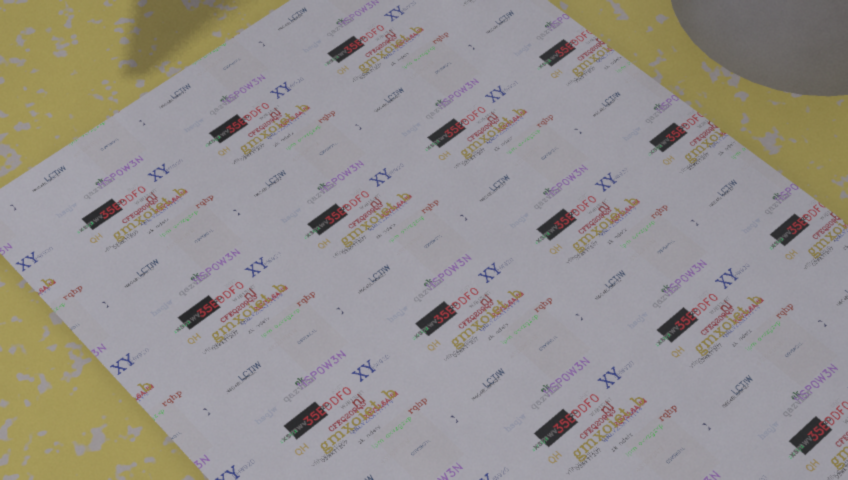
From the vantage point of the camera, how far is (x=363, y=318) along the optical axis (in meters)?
0.500

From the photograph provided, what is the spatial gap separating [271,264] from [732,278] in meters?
0.149

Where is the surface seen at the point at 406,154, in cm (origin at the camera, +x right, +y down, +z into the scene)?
(-0.6, -2.9, 53.8)

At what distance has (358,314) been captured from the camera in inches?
19.72

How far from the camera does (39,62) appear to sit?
571 millimetres

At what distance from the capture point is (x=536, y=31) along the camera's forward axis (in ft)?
1.867

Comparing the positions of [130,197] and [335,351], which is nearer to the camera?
[335,351]

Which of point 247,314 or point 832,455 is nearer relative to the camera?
point 832,455

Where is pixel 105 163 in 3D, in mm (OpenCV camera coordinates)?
(-109, -26, 540)

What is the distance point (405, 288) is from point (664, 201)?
9.2 centimetres

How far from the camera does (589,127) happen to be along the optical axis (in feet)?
1.779

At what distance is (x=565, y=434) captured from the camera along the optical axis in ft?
1.554

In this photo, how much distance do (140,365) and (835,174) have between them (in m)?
0.238

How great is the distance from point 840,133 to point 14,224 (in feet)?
0.923

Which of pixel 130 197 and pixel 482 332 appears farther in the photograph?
pixel 130 197

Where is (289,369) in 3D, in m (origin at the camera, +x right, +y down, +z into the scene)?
(-0.042, 0.040, 0.490)

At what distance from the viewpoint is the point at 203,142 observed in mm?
544

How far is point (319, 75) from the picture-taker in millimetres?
560

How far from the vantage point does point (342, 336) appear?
0.496 meters

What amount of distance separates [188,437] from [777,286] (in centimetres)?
19.1

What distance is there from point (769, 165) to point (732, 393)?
0.092 meters
